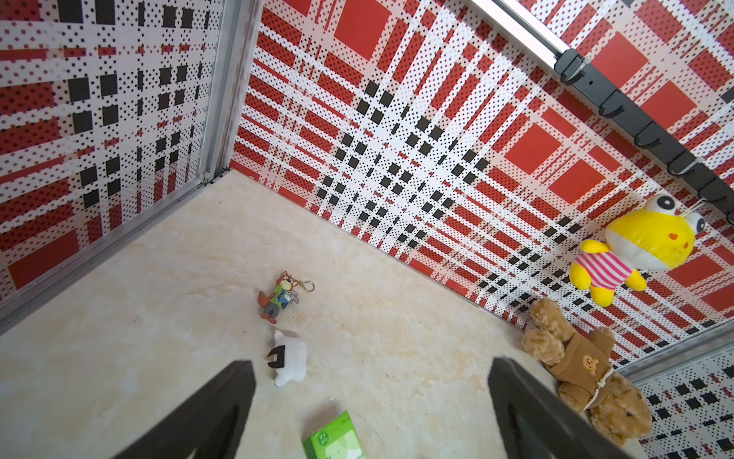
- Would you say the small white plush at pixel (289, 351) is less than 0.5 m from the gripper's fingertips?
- yes
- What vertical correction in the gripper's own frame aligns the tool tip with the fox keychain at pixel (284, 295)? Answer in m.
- The up/down move of the end effector in its own frame that lines it up with the fox keychain at pixel (284, 295) is 0.173 m down.
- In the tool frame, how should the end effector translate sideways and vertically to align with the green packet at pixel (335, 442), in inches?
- Aligning the claw with the green packet at pixel (335, 442) in gripper coordinates takes 1.5 in left and 9.4 in down.
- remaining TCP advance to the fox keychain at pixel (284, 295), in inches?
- 9.4 in in the pointing direction.
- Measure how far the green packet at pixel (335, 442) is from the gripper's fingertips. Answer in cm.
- About 25.9 cm from the green packet at pixel (335, 442).
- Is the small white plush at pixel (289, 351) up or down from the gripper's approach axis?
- In the gripper's own frame, the vertical direction toward the small white plush at pixel (289, 351) is down.
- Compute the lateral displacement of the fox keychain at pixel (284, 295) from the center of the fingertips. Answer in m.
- Roughly 0.128 m left for the fox keychain at pixel (284, 295).
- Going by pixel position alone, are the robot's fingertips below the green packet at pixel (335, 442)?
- No.
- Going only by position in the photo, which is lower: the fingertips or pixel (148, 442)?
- In the photo, pixel (148, 442) appears lower than the fingertips.
